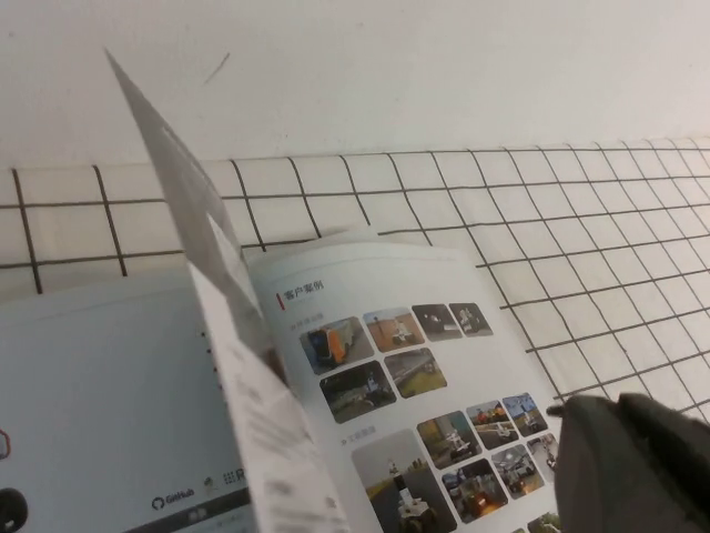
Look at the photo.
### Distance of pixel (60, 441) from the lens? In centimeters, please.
32.8 cm.

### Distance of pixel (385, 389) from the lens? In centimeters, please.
41.2 cm.

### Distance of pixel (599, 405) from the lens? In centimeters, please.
10.5 cm.

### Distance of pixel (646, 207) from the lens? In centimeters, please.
73.9 cm.

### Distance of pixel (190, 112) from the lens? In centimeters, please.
45.2 cm.

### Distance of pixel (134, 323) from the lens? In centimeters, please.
36.9 cm.

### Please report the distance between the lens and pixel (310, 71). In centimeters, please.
46.4 cm.

